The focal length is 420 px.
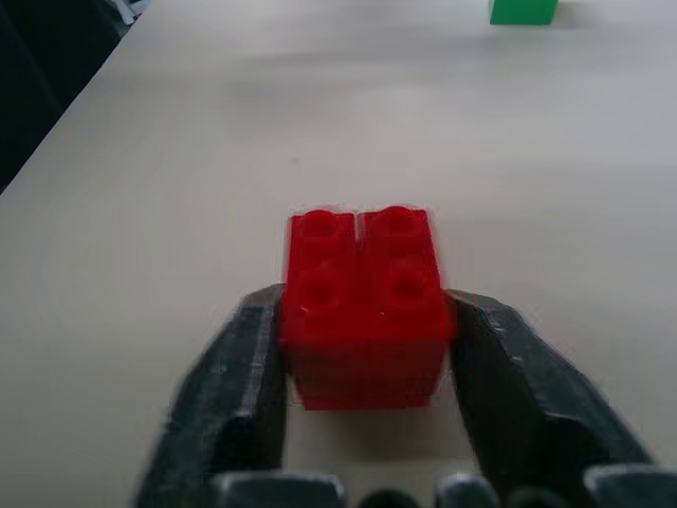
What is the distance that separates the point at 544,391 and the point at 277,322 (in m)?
0.05

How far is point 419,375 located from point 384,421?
0.02 meters

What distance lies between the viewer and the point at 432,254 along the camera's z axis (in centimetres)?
8.4

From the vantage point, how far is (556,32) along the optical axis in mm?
209

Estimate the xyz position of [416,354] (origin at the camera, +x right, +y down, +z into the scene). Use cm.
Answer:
(1.5, 1.8, 7.6)

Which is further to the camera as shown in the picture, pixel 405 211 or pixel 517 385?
pixel 405 211

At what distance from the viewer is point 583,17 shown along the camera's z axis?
216 mm

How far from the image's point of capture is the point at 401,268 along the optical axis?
79mm

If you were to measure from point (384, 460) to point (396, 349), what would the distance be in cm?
3.0

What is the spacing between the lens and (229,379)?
6.3 cm

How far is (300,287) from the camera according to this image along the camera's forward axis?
0.258 ft

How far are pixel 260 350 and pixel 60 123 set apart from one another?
0.18 metres

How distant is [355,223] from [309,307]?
2.4cm

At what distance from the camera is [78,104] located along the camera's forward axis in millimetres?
202

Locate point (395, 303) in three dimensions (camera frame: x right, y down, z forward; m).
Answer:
(0.011, 0.009, 0.074)

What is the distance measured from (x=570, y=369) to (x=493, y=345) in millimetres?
12

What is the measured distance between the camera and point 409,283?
7.9 centimetres

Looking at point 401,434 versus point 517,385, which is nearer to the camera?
point 517,385

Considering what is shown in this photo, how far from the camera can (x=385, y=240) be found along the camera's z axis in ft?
0.28

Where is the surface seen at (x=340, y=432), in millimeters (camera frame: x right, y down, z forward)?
(1, 39, 93)
